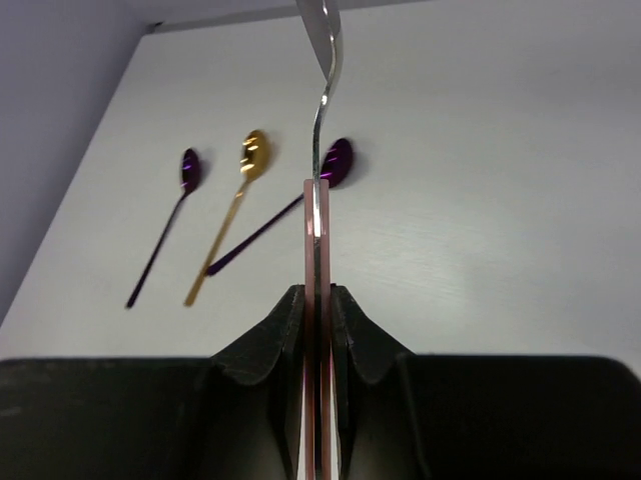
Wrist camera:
- How far is pixel (590, 128) from me, looking through this camera (cm)? Round it. Answer in a sentence.
- Pixel (590, 128) sits 29 cm from the camera.
- Please tell me the depth of pixel (200, 335) as seen from the camera. [cm] Round it. Answer in a sentence.
- The camera sees pixel (200, 335) at a depth of 41 cm.
- Find the distance between pixel (601, 191) and the camera. [cm] Round it. Answer in a sentence.
- The range from the camera to pixel (601, 191) is 27 cm.
- Depth reading at pixel (198, 103) (cm)? Round it. Answer in a sentence.
- The image puts pixel (198, 103) at a depth of 54 cm.
- Depth of pixel (523, 317) from the viewer (cm)? Round it. Answer in a sentence.
- In this image, the depth of pixel (523, 317) is roughly 27 cm.
- How long would a straight line from pixel (601, 191) to pixel (497, 146) be (cm)? Round it. Answer in a sentence.
- Between pixel (601, 191) and pixel (497, 146), the distance is 8 cm.
- What depth would a depth sensor at the camera report for pixel (270, 72) (cm)? Round it. Answer in a sentence.
- Measured from the camera, pixel (270, 72) is 49 cm away.
- How long would a straight line from pixel (523, 317) to pixel (198, 103) be (cm)? Round it. Answer in a sentence.
- As the crow flies, pixel (523, 317) to pixel (198, 103) is 47 cm.
